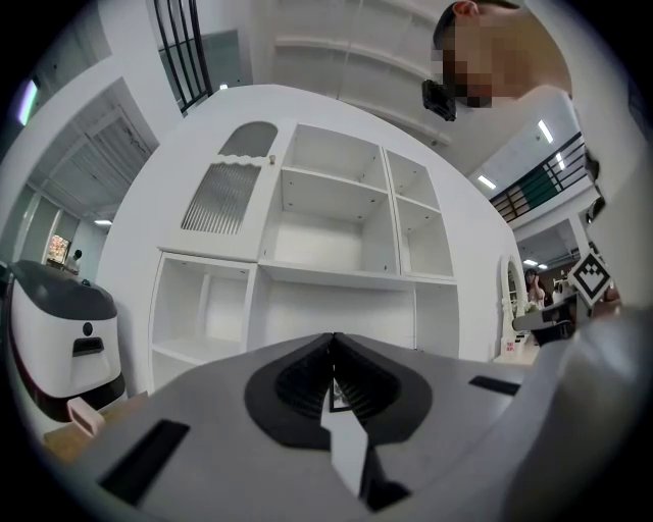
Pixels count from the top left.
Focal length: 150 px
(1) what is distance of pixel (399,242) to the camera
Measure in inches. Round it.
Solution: 19 in
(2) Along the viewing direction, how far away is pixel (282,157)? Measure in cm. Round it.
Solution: 44 cm
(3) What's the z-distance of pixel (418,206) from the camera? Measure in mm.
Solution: 563 mm
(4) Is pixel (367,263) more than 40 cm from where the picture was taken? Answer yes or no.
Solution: yes
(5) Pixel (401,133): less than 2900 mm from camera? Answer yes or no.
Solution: yes
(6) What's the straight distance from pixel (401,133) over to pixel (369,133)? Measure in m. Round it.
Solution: 0.47 m
